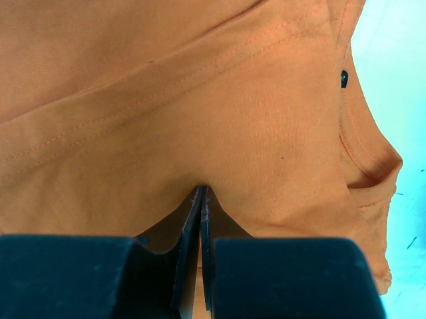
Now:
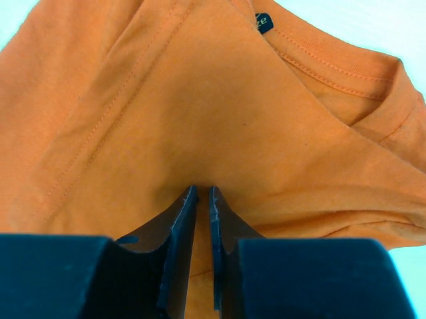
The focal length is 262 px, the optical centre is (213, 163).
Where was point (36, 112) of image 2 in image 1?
out of view
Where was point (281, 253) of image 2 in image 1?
on the gripper
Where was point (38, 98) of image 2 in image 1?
out of view
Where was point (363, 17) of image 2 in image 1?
out of view
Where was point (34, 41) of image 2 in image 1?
out of view
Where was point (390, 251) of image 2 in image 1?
on the gripper
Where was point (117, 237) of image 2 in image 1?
on the gripper
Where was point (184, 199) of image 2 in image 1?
on the gripper
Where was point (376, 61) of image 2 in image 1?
out of view
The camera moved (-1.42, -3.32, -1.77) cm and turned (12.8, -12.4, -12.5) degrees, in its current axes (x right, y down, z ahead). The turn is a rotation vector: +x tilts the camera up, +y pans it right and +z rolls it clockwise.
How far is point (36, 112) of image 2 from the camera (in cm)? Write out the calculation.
Match in image 1: out of view, so can't triangulate
Depth by eye: about 14.2 cm
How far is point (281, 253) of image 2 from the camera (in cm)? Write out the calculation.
Match in image 1: it moves with the camera, so can't triangulate
Depth by eye: about 3.7 cm
